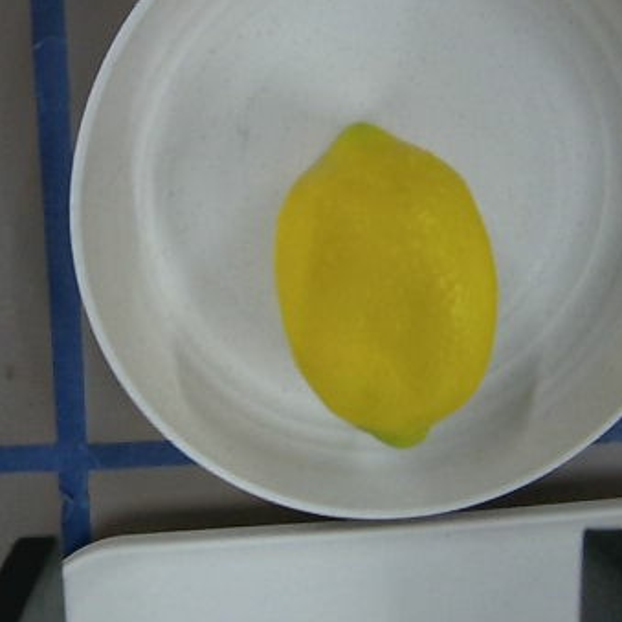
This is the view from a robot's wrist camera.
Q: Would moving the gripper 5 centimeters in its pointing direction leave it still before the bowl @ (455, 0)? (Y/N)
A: Y
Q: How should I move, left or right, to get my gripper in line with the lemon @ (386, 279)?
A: Right!
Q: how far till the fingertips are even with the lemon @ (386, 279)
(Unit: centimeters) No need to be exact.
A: About 7 centimeters, forward only.
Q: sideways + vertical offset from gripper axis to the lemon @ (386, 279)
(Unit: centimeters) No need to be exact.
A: It's 2 centimeters to the right and 4 centimeters up in the gripper's frame.
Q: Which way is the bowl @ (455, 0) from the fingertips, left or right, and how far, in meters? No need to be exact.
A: Estimate: 0.05 meters to the right.
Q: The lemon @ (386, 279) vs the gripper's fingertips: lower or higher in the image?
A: The lemon @ (386, 279) is higher in the image.
